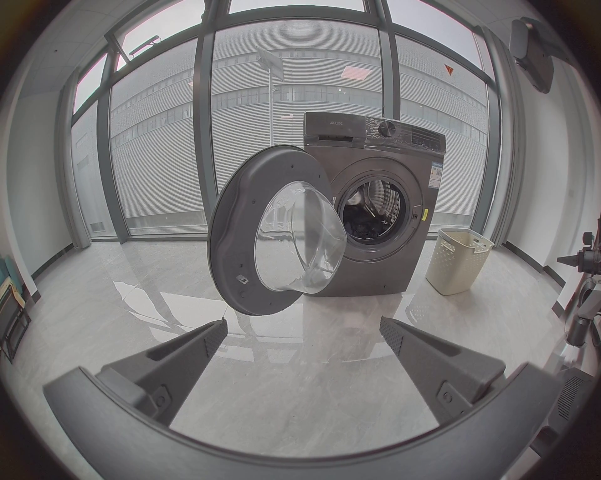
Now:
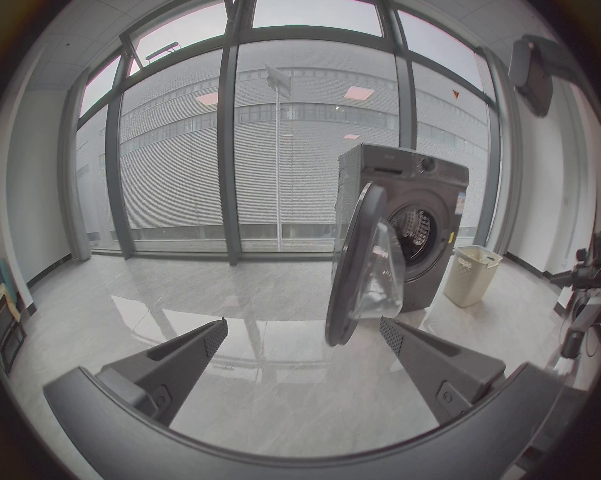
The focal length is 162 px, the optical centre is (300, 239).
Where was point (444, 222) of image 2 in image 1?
[416, 196]
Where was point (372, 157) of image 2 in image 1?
[316, 125]
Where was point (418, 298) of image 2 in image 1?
[389, 280]
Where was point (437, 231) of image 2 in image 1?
[406, 206]
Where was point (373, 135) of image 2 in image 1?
[353, 111]
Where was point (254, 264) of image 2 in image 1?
hidden
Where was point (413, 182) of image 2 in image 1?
[369, 149]
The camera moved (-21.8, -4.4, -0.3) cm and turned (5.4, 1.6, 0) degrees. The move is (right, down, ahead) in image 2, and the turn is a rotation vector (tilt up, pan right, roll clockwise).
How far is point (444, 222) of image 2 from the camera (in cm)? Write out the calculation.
Same point in image 1: (416, 196)
Lens distortion: too large to triangulate
Estimated depth ≈ 61.4 cm
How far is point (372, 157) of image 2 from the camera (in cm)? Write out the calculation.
Same point in image 1: (316, 125)
Lens distortion: too large to triangulate
Estimated depth ≈ 51.8 cm
